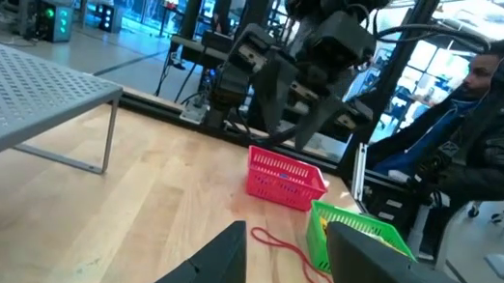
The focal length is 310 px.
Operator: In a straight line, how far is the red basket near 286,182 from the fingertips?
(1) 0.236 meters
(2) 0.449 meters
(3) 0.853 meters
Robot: 2
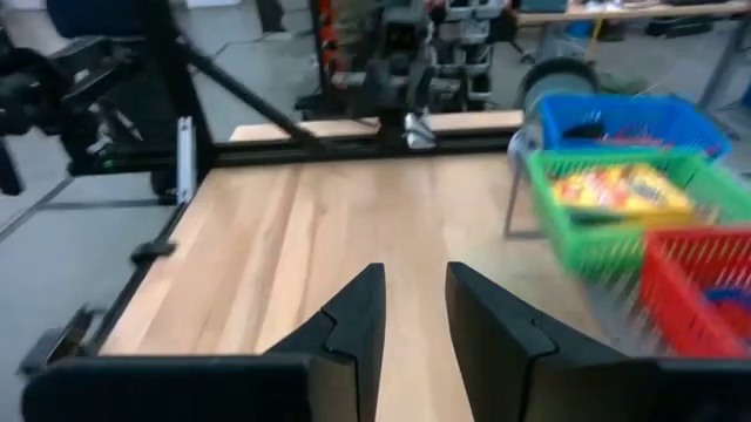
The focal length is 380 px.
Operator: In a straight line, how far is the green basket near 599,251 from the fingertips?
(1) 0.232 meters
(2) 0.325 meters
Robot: 1
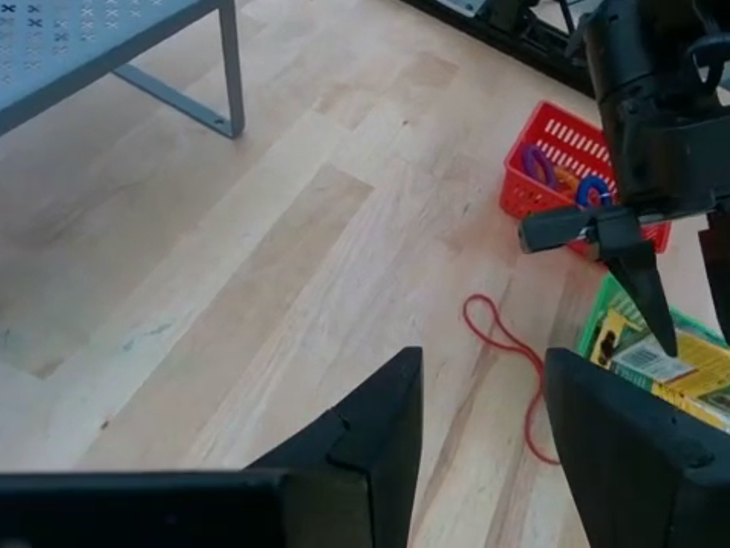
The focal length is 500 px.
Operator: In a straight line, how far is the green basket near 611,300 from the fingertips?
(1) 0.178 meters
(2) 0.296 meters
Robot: 2
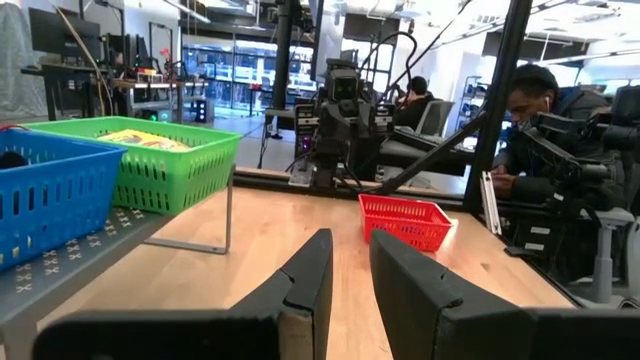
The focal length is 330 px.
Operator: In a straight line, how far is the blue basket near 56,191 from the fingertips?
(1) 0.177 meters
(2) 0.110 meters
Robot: 1
